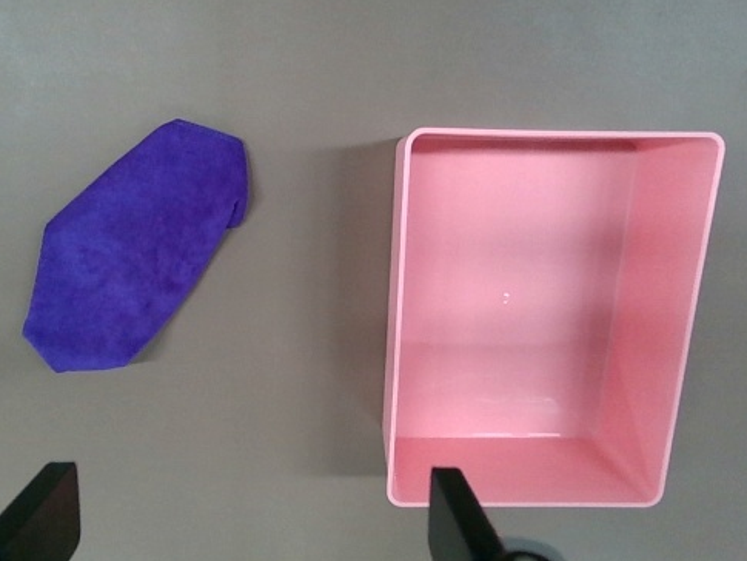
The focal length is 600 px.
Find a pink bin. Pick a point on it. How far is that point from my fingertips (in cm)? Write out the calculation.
Where the fingertips would meet: pixel (260, 478), depth ≈ 16.4 cm
Pink bin: pixel (550, 247), depth ≈ 56.1 cm
Ahead = object depth - fingertip depth = 56.1 - 16.4 = 39.7 cm
Right of the fingertips ≈ 24.8 cm
Down from the fingertips ≈ -7.3 cm
Straight-line distance = √(ahead² + right² + down²) = √(39.7² + 24.8² + (-7.3)²) = 47.4 cm
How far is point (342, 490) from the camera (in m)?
0.626
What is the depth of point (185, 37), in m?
0.520
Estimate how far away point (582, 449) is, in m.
0.591
